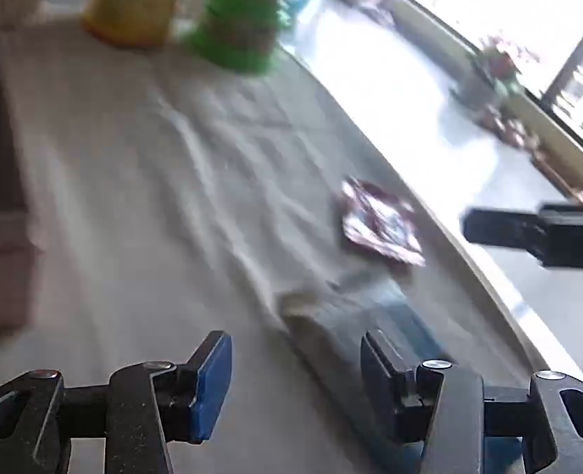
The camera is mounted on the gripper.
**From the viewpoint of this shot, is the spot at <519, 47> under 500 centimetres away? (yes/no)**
yes

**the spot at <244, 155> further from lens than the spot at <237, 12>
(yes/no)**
no

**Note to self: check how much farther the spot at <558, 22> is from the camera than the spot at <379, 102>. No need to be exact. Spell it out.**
thirty-three centimetres

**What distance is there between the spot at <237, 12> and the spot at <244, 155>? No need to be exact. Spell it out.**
sixteen centimetres

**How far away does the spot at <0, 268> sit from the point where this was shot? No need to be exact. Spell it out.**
sixteen centimetres

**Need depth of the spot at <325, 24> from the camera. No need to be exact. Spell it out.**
two hundred fifty-one centimetres

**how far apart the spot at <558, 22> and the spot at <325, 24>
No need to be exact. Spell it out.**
one hundred twenty-seven centimetres

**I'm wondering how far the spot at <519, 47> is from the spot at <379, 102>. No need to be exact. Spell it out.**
one hundred thirteen centimetres

